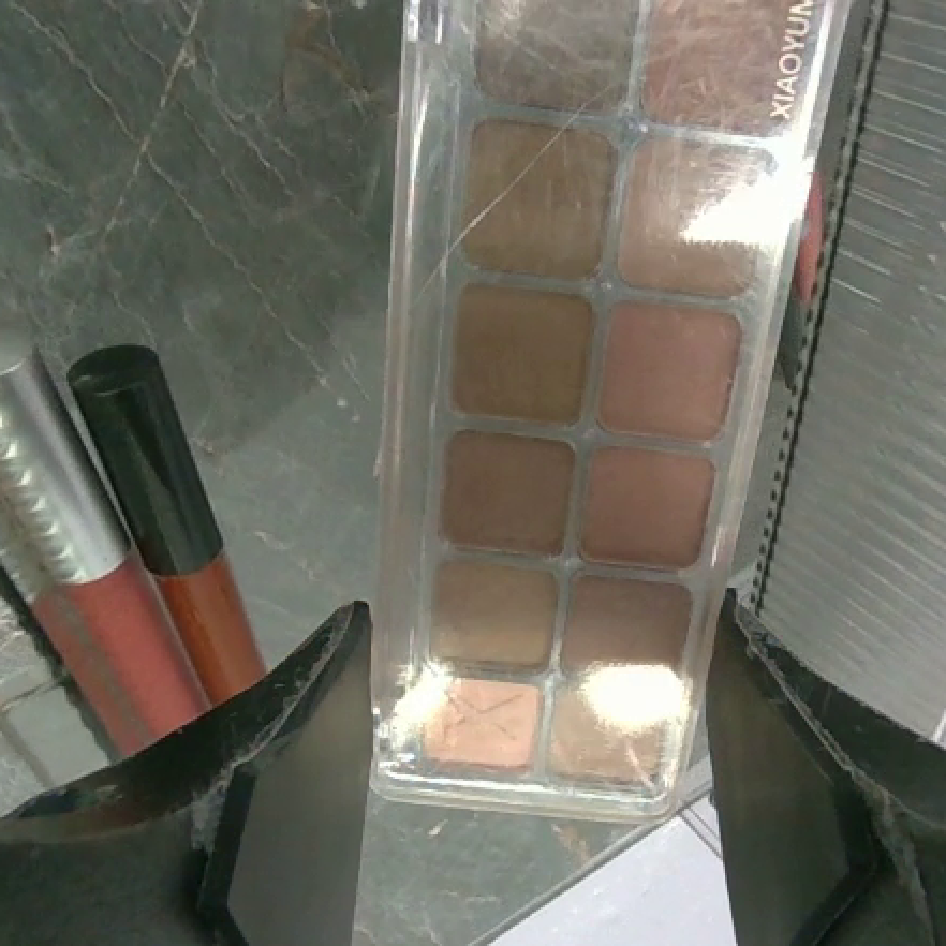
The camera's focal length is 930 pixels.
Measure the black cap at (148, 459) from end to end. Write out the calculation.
True size ≈ 4.0 cm
Edges: (104, 347), (193, 571)
Apparent size = √((193 − 104)² + (571 − 347)²) = 241 px
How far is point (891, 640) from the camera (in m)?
0.166
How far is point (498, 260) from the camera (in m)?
0.123
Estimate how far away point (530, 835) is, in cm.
46.4
